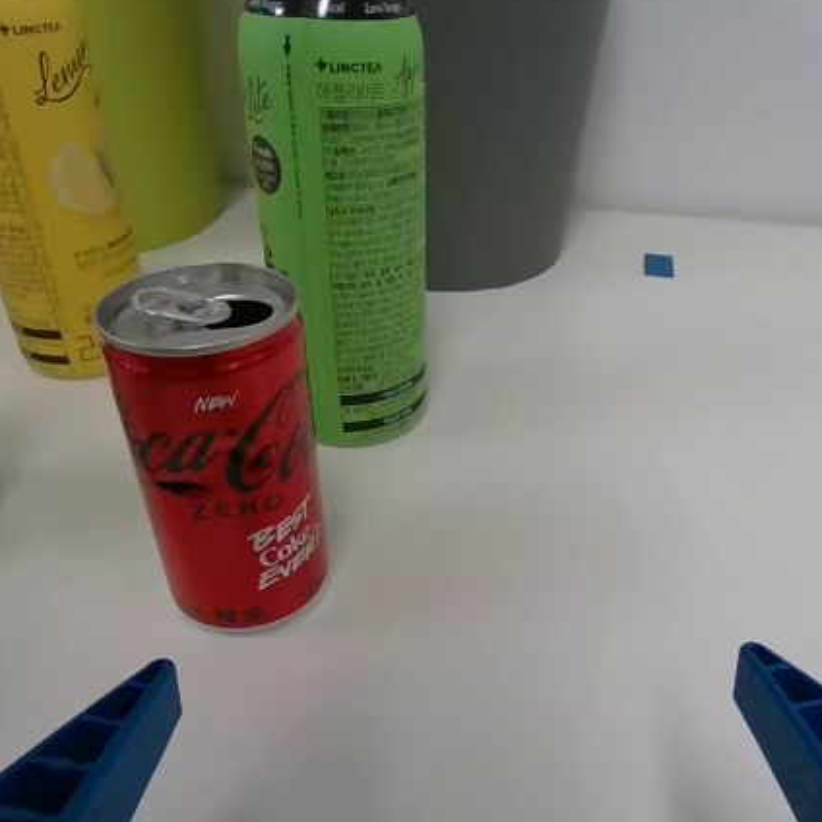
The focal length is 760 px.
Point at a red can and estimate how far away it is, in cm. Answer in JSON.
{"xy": [218, 452], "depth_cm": 19.9}
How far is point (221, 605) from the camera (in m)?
0.232
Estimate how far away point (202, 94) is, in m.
0.498
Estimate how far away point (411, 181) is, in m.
0.275
